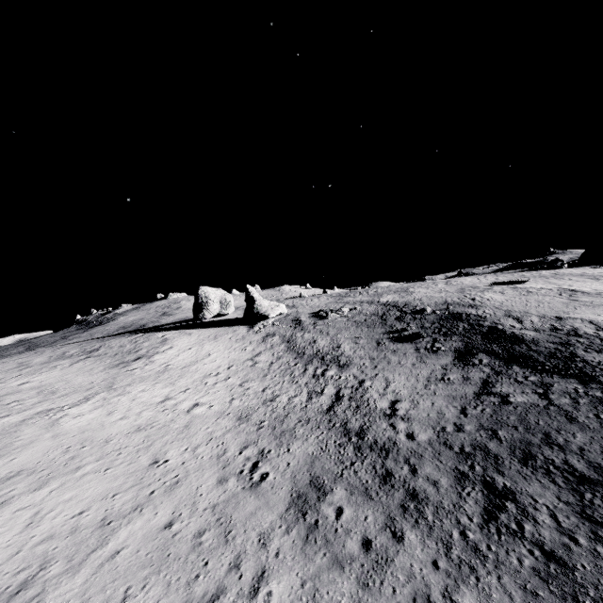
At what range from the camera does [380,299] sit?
51.4 m

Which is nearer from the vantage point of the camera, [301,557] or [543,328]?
[301,557]

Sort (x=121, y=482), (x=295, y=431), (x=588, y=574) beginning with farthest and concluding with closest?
1. (x=295, y=431)
2. (x=121, y=482)
3. (x=588, y=574)

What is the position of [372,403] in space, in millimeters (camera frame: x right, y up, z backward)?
(5010, -7200, -21234)

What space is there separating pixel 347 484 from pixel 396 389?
36.4ft

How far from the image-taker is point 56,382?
93.3 feet

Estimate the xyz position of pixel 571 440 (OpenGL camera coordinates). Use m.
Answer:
(11.64, -5.99, -13.00)

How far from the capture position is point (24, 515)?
12.4 metres

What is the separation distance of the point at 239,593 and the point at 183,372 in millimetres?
24807

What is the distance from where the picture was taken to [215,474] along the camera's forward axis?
15.0 meters

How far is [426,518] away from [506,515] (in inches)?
98.8

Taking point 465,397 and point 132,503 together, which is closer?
point 132,503

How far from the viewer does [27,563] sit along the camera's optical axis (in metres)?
10.0

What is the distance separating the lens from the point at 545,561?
26.5ft

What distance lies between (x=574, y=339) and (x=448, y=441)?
17519 mm

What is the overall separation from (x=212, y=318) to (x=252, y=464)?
43.1m

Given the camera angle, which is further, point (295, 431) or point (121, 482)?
point (295, 431)

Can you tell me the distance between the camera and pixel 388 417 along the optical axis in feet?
62.1

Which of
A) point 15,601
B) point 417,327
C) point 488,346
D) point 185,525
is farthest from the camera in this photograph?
point 417,327

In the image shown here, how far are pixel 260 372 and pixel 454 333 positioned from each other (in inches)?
807

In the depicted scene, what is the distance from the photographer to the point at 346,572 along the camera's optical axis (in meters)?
8.73

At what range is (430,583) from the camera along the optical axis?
800 cm

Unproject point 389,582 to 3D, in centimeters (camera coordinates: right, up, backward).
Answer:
(239, -764, -820)
